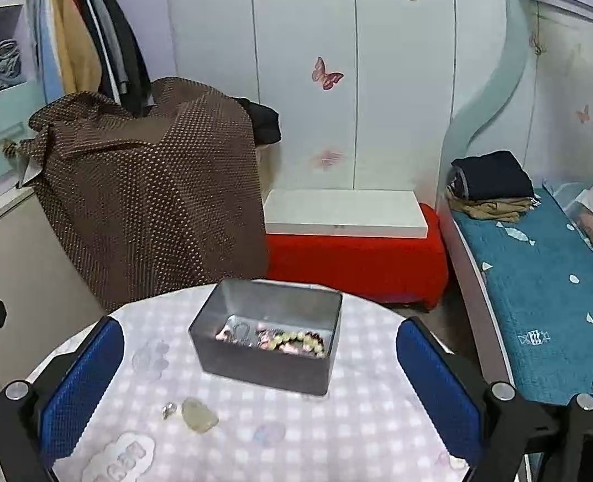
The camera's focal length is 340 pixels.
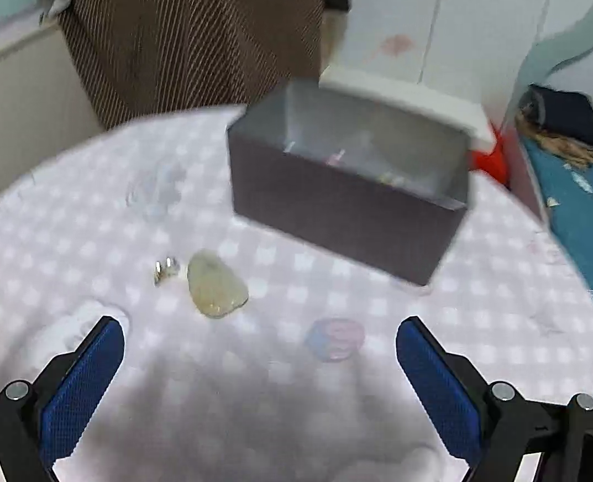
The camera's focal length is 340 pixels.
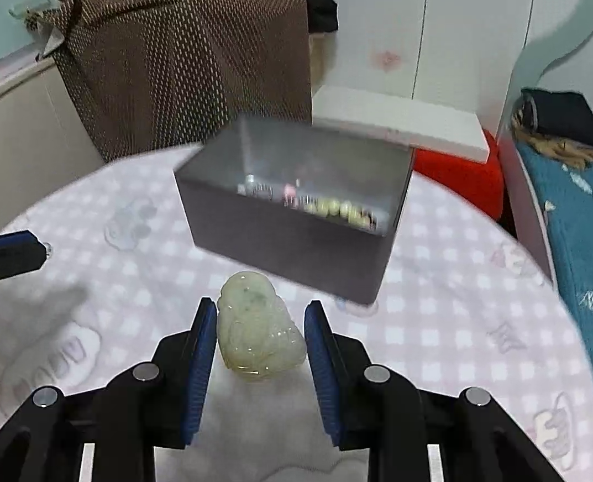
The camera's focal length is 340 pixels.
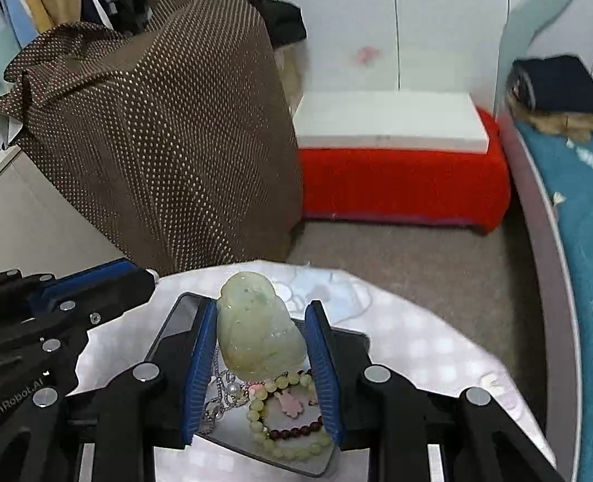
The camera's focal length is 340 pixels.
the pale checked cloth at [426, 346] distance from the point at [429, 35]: 108.6cm
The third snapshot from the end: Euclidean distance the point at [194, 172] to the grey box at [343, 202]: 13.9cm
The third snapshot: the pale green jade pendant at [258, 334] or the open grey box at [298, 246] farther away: the open grey box
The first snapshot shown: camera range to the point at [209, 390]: 34.0cm
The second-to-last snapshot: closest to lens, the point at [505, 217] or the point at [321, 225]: the point at [321, 225]
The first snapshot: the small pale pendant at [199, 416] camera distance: 30.9cm
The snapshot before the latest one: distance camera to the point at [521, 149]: 92.5cm
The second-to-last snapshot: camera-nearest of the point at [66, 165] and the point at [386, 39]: the point at [66, 165]
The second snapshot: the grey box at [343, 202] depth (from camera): 18.6cm
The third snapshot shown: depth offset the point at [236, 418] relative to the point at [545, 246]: -50.1cm
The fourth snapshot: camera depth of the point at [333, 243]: 123.1cm
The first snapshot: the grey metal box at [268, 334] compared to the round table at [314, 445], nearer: the round table
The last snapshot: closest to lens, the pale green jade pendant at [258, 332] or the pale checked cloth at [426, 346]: the pale green jade pendant
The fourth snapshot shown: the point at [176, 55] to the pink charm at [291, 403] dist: 59.6cm
